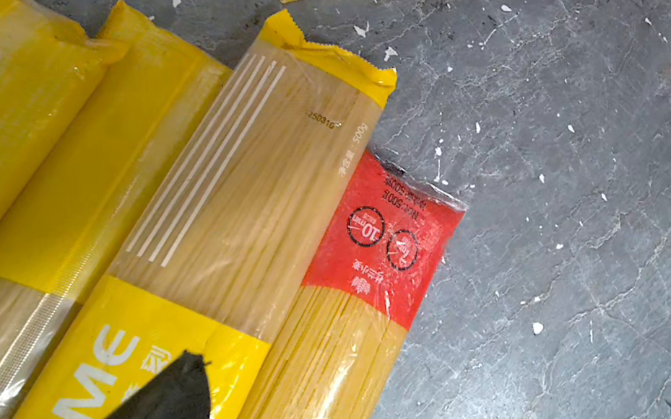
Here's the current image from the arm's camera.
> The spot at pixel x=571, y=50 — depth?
36.1 cm
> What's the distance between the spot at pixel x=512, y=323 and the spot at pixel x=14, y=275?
26.2 cm
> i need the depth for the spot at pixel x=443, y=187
32.3 cm
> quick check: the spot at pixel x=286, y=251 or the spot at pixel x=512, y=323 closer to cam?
the spot at pixel x=286, y=251
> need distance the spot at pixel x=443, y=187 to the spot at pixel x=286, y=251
11.7 cm
